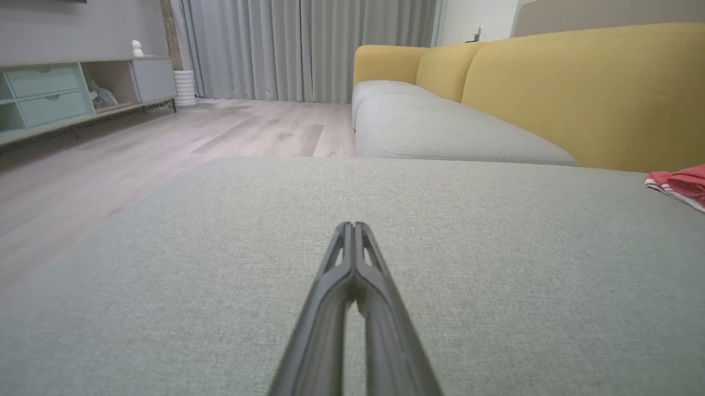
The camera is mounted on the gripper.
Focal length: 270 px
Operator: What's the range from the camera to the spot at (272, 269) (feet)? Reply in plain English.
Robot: I'd estimate 0.7 ft.
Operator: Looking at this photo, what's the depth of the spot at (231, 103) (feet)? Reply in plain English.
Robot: Approximately 10.7 ft.
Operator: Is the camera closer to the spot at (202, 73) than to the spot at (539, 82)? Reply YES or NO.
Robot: NO
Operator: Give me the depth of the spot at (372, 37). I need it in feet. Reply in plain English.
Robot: It's 11.2 ft away.
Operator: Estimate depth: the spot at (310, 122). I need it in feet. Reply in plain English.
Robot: Maybe 8.2 ft.
